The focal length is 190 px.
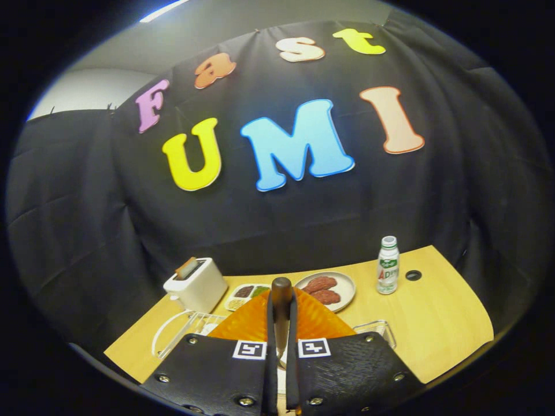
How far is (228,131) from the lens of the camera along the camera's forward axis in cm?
67.7

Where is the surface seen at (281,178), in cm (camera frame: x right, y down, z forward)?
(1.5, -12.1, 66.5)

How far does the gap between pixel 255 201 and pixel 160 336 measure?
0.69 metres

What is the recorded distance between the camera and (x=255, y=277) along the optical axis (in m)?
0.73

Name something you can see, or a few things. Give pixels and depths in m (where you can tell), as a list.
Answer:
- spoon [281,306]: 0.109 m
- table [427,323]

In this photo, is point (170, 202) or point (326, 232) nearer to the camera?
point (326, 232)

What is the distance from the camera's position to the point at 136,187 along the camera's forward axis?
86.3cm

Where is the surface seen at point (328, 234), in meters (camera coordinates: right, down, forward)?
(0.184, 0.111, 0.665)

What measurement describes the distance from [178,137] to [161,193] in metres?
0.33

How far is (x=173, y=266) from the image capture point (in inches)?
36.03

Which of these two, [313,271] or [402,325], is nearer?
[402,325]

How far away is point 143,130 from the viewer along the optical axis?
793 millimetres

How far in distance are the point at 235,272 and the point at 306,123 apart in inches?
30.03

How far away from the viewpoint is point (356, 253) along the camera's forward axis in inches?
25.58

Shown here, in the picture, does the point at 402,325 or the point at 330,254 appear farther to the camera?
the point at 330,254

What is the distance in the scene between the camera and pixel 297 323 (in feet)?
0.28

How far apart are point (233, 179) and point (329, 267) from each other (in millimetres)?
540

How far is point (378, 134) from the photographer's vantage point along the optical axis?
0.54 metres
